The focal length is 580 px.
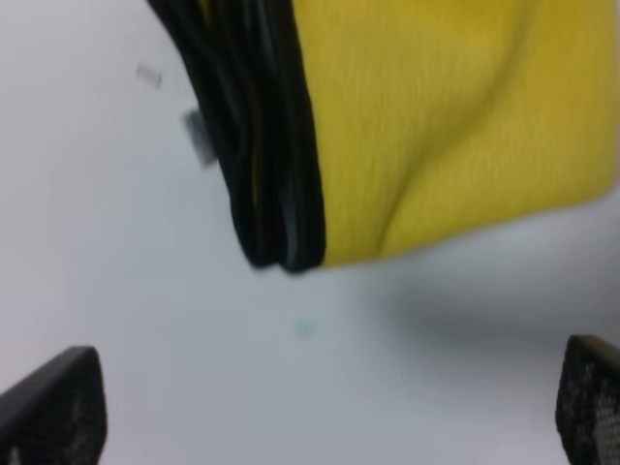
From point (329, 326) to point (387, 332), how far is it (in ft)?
0.088

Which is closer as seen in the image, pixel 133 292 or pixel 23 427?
pixel 23 427

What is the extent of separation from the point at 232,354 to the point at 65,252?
0.088 meters

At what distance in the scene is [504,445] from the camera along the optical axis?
0.291 meters

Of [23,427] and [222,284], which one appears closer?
[23,427]

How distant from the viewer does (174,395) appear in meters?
0.288

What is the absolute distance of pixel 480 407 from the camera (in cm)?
28.3

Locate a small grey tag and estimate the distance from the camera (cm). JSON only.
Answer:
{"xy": [199, 136], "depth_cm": 23.7}

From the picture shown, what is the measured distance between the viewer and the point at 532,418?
0.935 ft

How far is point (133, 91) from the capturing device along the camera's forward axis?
0.231 metres

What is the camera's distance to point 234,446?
29.8 centimetres

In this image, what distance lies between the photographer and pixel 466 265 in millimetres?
256

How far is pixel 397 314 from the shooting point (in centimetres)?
26.5

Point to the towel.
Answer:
[446, 127]

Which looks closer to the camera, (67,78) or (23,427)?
(23,427)

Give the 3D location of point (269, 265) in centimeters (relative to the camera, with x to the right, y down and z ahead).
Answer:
(-1.6, 1.3, 24.5)

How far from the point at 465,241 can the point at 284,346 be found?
95 millimetres

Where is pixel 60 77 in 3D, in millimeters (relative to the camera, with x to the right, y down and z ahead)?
(-96, -62, 230)

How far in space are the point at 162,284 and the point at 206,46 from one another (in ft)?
0.351
